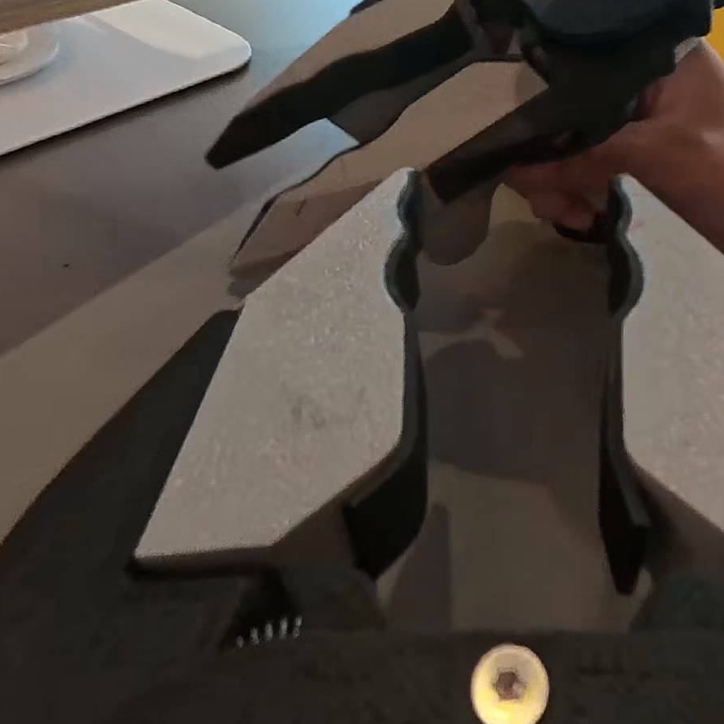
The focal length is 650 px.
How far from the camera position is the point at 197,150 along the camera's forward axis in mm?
298

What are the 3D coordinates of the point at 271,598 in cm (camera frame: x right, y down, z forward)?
(-0.7, 2.2, 7.3)

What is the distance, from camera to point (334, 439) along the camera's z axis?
80 millimetres

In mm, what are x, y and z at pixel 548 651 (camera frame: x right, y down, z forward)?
(16, 23, 55)

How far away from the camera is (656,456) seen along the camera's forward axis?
70mm

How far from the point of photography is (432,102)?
0.556 feet

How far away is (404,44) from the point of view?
0.192 m

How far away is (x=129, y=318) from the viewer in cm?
23.7

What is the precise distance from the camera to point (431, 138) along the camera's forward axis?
0.165 meters

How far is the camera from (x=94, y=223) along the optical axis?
26.6cm

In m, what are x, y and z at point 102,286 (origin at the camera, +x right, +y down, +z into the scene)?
(-0.083, -0.029, 0.246)

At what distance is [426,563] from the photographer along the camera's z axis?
185 millimetres
